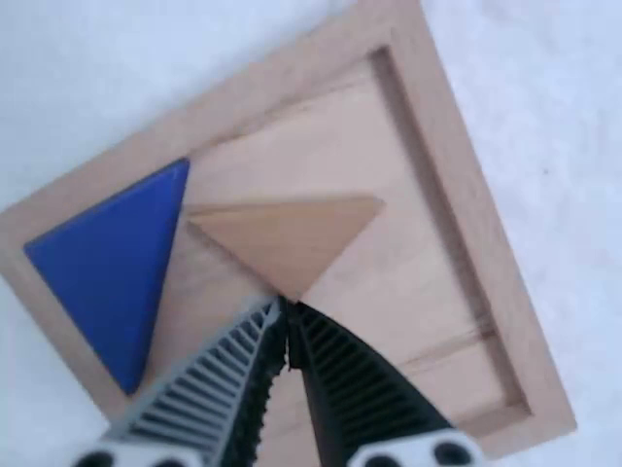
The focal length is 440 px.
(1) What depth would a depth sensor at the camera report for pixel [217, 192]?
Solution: 11.6cm
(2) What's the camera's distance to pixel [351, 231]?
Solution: 11.6cm
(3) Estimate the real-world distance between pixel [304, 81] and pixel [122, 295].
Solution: 7.3cm
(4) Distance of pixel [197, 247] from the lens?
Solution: 12.1cm
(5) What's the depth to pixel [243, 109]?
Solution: 10.6cm
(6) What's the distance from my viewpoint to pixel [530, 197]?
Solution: 11.7cm
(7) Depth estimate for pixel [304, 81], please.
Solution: 10.4cm
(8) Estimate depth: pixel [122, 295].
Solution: 11.7cm
